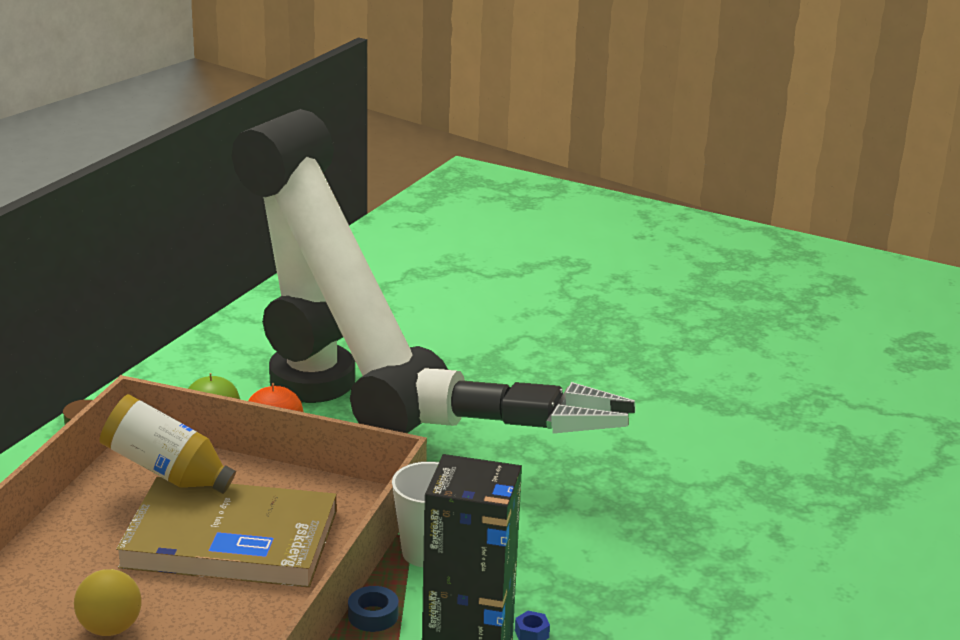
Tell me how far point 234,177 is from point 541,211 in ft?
1.673

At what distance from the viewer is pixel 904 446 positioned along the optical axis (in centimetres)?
194.9

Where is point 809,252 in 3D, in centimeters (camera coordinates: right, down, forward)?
(52.7, -10.8, 246.6)

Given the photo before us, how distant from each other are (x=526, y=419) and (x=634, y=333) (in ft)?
1.519

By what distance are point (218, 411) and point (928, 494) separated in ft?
2.824

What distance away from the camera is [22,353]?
2.154 meters

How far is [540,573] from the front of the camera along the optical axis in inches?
66.47

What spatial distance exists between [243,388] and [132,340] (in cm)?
42.2

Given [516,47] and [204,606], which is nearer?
[204,606]

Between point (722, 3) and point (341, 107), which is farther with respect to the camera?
point (722, 3)

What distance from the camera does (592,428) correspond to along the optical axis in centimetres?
175.0

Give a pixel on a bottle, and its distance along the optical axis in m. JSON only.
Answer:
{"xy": [164, 446], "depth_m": 1.724}

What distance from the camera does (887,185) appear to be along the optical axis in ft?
14.907

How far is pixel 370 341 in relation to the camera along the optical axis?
1.834m

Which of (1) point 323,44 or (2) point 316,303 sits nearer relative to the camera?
(2) point 316,303

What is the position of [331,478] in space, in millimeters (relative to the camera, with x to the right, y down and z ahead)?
(-177, 189, 1836)

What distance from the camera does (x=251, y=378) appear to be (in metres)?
2.048

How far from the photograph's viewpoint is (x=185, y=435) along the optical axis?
1735mm
